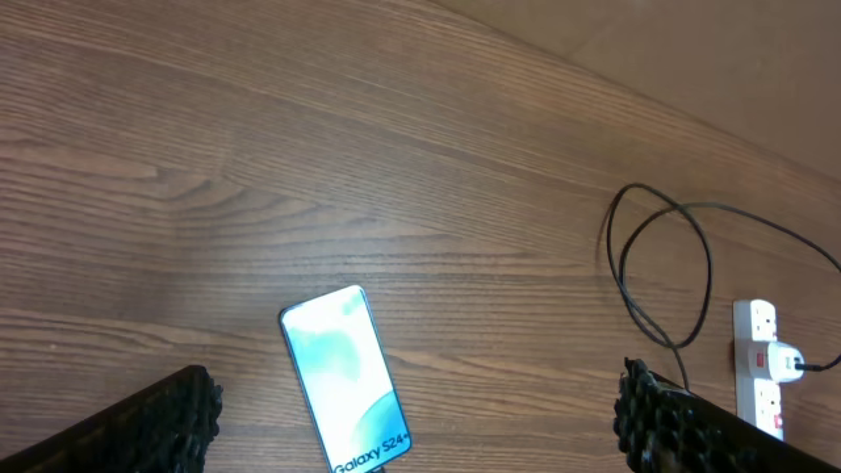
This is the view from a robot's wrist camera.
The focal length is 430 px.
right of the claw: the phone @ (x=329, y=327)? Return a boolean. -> False
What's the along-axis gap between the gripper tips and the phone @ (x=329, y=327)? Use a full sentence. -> The forward offset of the phone @ (x=329, y=327) from the gripper's fingertips along the approach axis is 0.228m.
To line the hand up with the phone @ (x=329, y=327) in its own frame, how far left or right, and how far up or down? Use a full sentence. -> Aligning the claw with the phone @ (x=329, y=327) in the gripper's own frame takes 0.080m to the left and 0.162m down.
